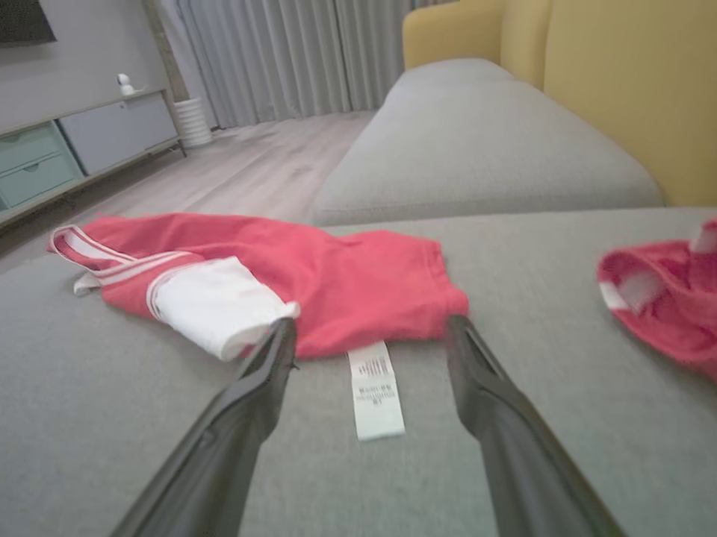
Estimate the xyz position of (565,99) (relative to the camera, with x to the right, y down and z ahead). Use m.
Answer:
(0.593, -0.485, 1.070)

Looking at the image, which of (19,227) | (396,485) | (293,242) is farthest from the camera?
(19,227)

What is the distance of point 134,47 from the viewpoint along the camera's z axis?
2.938 m

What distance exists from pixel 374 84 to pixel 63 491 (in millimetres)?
3732

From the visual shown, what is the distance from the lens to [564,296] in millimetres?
252

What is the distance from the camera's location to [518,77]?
5.346ft

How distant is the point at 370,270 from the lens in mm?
291

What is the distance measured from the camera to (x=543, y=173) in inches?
21.69

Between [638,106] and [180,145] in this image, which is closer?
[638,106]

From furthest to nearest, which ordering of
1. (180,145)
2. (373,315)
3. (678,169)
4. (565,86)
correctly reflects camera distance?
(180,145) > (565,86) > (678,169) > (373,315)

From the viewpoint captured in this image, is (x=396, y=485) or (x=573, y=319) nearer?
(x=396, y=485)

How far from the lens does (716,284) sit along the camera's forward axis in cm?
22.5

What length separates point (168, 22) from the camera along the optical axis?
3273 millimetres

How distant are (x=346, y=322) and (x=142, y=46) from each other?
371.1cm

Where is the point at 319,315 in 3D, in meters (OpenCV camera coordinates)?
(-0.028, 0.034, 0.263)

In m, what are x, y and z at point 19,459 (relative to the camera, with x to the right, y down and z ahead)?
(-0.211, 0.118, 0.214)

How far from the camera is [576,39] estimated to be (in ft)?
3.220

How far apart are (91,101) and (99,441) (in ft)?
10.062

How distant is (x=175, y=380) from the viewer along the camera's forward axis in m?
0.244

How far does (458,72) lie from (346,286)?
1.762 meters

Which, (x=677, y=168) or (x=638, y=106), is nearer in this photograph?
(x=677, y=168)

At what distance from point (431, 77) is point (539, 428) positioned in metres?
1.916

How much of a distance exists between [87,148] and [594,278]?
2622 mm
